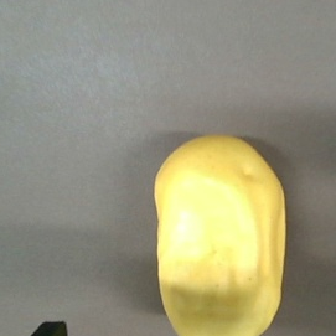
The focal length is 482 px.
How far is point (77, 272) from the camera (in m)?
0.239
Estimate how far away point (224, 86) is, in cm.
22.7
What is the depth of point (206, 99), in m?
0.228
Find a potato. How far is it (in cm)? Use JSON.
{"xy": [218, 246], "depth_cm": 18.5}
